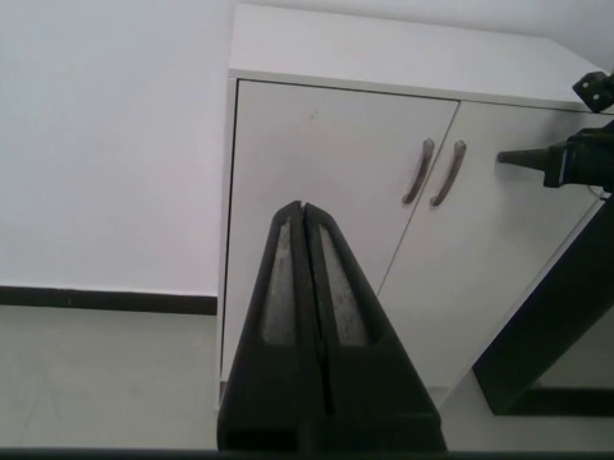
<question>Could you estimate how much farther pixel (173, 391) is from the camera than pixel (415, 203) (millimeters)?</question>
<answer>372 mm</answer>
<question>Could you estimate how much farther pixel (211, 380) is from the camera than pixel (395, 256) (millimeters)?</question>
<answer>343 mm</answer>
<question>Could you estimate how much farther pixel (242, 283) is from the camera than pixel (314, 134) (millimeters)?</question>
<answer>145 mm</answer>
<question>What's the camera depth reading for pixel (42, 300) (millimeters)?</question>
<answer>1008 mm</answer>
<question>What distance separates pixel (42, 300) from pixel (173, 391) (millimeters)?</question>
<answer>420 mm</answer>
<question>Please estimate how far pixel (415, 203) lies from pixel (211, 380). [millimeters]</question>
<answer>680 mm</answer>
